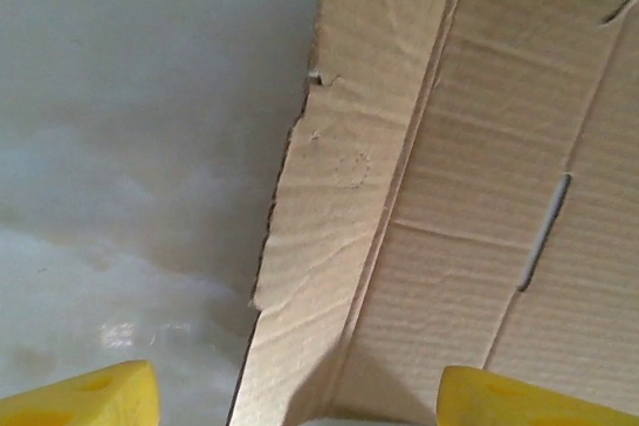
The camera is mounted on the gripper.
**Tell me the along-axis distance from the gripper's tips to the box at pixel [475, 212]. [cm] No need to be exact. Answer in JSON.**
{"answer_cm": 6}

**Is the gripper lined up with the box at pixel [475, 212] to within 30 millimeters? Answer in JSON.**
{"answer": false}

